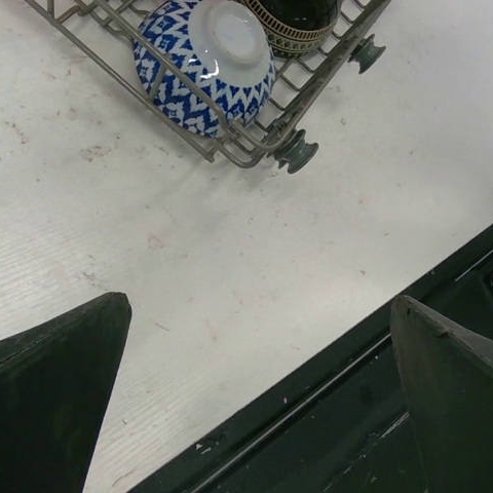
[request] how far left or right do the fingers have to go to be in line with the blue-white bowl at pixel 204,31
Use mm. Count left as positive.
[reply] 46
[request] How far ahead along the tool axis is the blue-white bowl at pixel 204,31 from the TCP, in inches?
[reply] 9
